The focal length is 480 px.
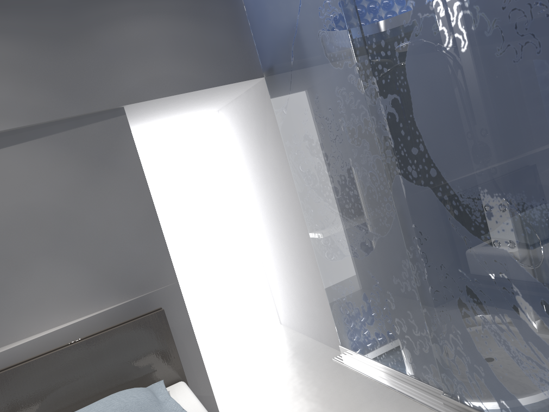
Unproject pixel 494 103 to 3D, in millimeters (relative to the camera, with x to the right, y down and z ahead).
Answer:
(767, -359, 1680)

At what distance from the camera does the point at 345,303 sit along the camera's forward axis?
3.13 meters

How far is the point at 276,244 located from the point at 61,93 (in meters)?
1.98

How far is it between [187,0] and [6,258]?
6.10ft

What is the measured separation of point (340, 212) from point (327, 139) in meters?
0.44

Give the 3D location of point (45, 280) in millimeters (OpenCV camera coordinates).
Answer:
(-1265, 409, 2657)

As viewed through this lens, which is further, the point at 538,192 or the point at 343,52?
the point at 343,52

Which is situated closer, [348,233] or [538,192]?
[538,192]

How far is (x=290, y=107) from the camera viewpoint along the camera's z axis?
302 centimetres

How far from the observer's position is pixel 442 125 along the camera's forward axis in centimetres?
192

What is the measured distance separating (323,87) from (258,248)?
80.0 inches

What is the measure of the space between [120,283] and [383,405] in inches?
64.6

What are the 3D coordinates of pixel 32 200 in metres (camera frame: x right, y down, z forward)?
(-1.33, -0.03, 2.64)

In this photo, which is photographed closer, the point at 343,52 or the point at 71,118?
the point at 343,52

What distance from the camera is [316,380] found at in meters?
3.14

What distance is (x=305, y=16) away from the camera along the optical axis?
2580 millimetres

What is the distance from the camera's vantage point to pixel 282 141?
130 inches

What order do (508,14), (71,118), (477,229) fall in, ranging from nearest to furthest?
1. (508,14)
2. (477,229)
3. (71,118)

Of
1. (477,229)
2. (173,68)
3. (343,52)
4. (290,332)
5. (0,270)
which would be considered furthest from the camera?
(290,332)

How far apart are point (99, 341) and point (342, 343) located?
1.63 metres

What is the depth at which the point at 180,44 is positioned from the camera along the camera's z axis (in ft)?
9.80

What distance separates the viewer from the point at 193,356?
2973 millimetres

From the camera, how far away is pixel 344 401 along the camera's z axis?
2.79 meters
